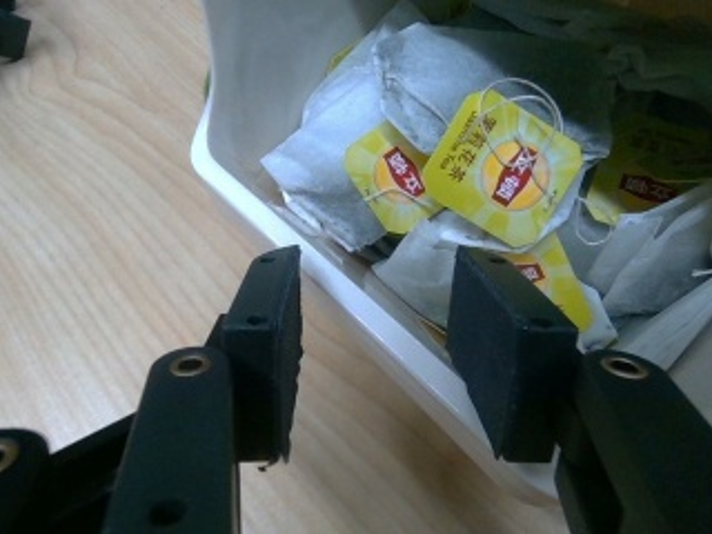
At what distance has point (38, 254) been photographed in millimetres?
190

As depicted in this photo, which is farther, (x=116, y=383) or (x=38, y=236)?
(x=38, y=236)

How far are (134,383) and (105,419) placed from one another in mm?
14

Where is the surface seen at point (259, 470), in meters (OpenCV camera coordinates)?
(-0.029, 0.062, 0.145)

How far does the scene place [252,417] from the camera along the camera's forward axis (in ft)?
0.248

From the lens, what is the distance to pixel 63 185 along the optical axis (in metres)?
0.211

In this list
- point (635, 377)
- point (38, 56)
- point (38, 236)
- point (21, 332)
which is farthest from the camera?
point (38, 56)

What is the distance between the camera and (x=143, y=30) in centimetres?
28.1

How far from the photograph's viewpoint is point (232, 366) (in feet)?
0.239

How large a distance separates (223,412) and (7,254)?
0.184 m

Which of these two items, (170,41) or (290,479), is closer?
(290,479)

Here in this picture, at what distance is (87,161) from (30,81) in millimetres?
84

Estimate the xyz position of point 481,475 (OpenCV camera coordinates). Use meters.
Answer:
(0.037, 0.061, 0.144)

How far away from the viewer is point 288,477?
14.4 cm

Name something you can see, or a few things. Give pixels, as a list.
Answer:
- tea bags [437,90]

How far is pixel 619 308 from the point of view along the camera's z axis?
0.134 m

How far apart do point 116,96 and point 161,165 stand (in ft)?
0.206

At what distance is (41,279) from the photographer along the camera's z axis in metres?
0.184
